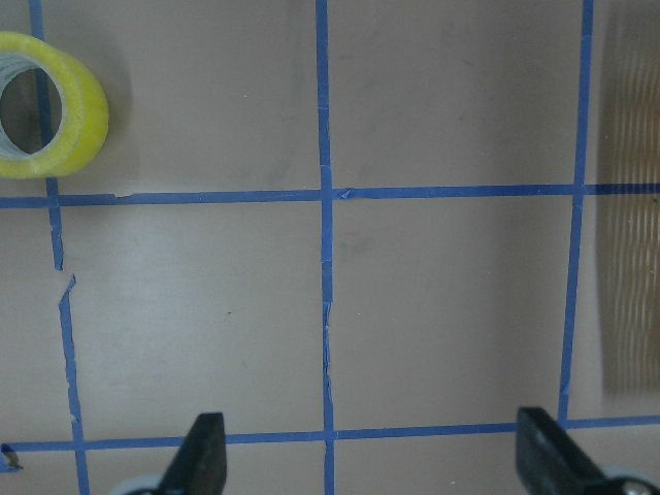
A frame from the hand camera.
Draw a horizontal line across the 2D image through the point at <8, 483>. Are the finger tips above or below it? Above.
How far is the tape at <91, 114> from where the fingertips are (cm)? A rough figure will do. 34 cm.
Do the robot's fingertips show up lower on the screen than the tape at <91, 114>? Yes.
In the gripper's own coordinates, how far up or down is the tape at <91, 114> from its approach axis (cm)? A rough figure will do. Up by 14 cm.
